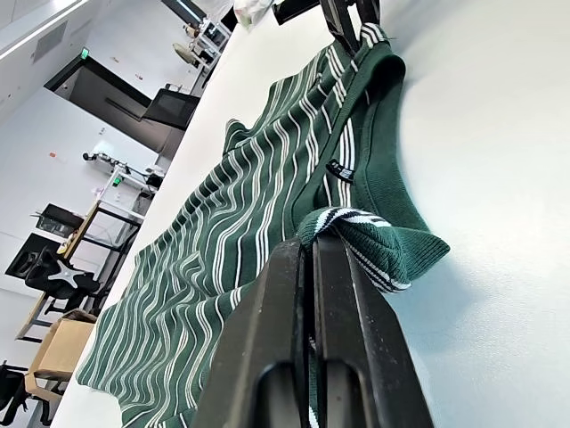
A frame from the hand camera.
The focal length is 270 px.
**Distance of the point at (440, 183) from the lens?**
Its depth is about 5.4 inches.

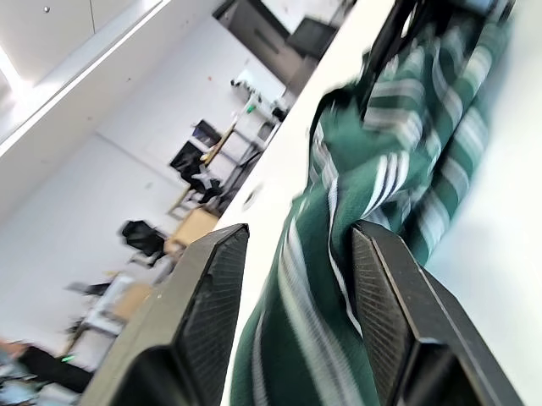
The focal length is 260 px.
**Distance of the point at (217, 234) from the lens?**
Its depth is about 3.3 inches.

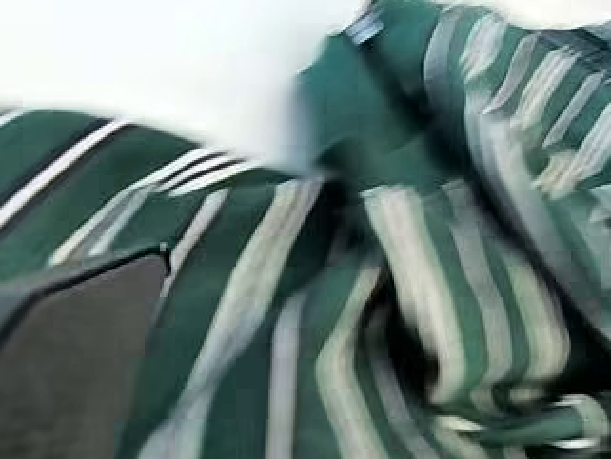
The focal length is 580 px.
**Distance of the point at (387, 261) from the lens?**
Its depth is about 6.2 inches.

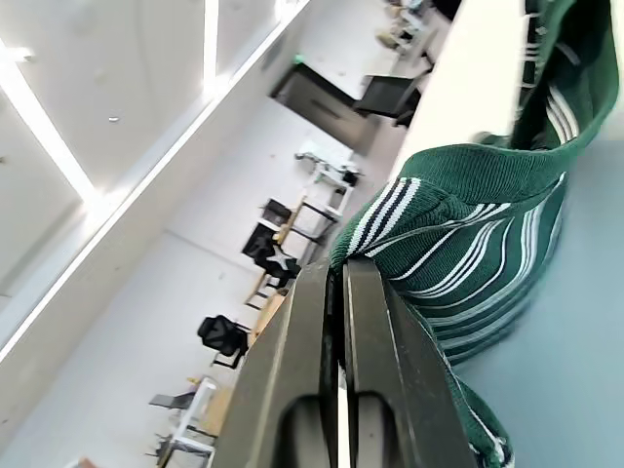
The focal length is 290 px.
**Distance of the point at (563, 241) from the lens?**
Its depth is about 8.0 inches.

